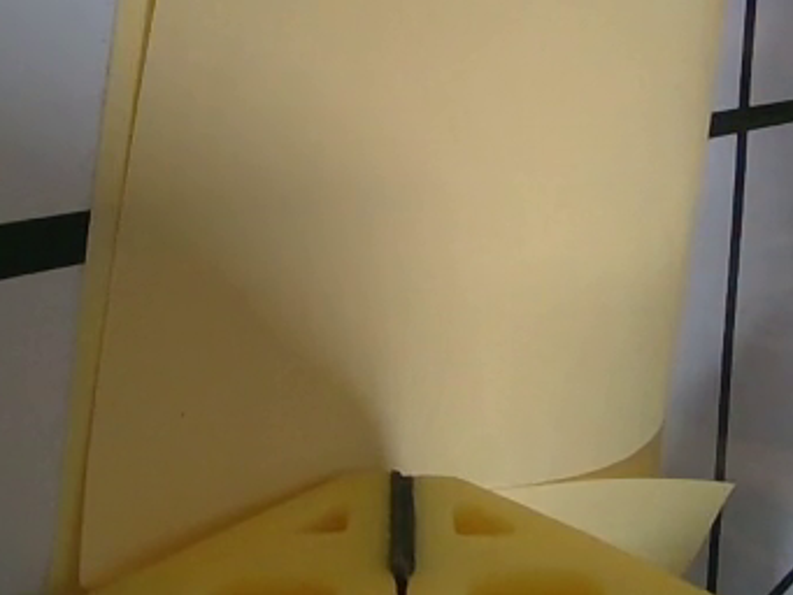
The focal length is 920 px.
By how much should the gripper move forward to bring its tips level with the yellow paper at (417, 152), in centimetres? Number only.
1.8
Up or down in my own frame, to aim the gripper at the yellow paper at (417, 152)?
up
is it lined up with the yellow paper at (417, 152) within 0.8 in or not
no
